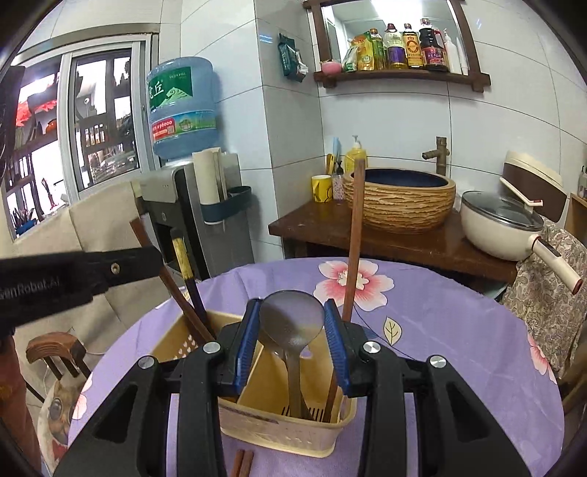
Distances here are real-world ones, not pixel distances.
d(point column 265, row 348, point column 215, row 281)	34 cm.
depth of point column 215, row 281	46 cm.
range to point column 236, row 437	18 cm.
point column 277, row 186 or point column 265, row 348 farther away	Point column 277, row 186.
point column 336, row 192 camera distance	91 cm.
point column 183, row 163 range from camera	62 cm.
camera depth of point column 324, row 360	16 cm.
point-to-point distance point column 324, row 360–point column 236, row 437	15 cm.
